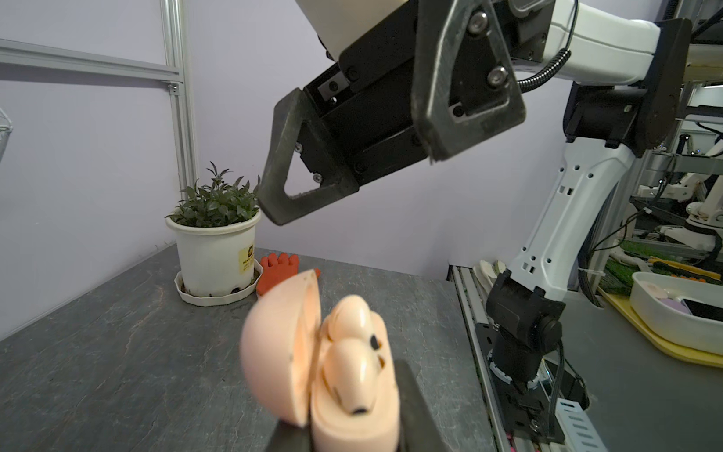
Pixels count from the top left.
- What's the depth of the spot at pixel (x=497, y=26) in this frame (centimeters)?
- 11.7 cm
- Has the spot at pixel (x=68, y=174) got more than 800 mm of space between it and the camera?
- no
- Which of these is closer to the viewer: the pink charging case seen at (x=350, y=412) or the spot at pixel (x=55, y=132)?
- the pink charging case seen at (x=350, y=412)
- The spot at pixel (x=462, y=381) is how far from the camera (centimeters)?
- 45.3 cm
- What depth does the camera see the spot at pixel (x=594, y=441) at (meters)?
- 0.391 m
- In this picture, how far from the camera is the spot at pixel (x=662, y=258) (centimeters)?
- 83.4 cm
